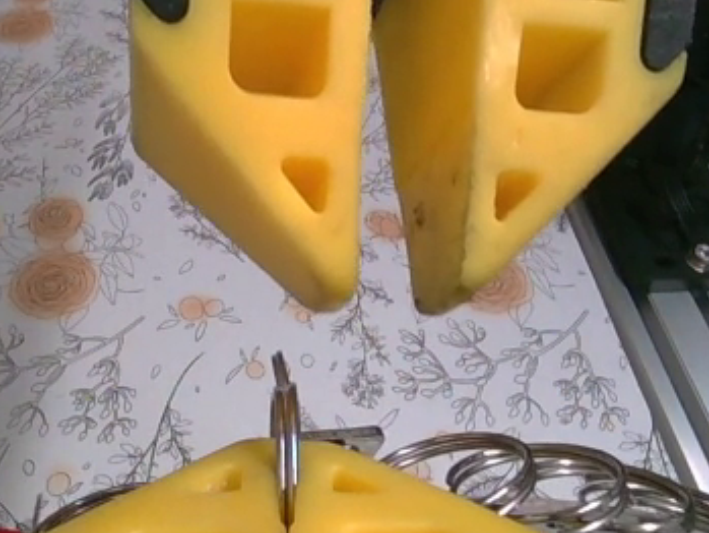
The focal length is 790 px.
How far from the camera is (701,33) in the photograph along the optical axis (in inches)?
14.08

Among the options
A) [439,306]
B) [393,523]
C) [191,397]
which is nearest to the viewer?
[393,523]

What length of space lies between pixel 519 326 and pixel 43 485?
212mm

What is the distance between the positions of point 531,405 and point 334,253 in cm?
27.5

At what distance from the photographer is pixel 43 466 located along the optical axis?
300 millimetres

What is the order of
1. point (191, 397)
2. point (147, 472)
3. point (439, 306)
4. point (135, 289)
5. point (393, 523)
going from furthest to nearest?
point (135, 289)
point (191, 397)
point (147, 472)
point (439, 306)
point (393, 523)

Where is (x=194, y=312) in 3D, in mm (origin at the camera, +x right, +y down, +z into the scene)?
(-72, 20, 353)

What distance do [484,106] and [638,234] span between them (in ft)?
1.11

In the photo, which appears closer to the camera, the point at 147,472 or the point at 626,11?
the point at 626,11

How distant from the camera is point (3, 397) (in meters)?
0.32

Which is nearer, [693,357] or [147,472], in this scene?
[147,472]

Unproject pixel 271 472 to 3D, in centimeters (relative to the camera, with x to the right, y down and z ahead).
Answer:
(-0.9, 2.1, 8.3)

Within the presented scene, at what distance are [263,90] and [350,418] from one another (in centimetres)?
24.9

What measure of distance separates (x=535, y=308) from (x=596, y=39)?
11.58 inches

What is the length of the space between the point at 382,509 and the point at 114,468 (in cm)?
25.1

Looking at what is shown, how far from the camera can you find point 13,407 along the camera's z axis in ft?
1.03

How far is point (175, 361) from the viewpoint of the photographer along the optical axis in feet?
1.10

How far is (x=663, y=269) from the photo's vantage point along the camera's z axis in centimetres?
39.1

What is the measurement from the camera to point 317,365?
344mm

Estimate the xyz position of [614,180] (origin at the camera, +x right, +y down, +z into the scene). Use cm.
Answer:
(13.4, -4.6, 42.5)

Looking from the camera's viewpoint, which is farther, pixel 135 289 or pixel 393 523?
pixel 135 289

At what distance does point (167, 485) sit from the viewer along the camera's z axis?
0.08 metres

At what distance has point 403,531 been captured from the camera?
2.94 inches
